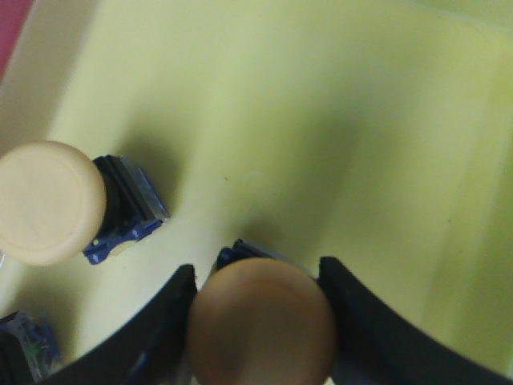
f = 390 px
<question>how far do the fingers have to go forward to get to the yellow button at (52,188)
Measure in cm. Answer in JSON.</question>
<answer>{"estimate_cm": 1.9}</answer>
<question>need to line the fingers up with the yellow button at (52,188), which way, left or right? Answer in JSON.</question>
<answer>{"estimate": "left"}</answer>
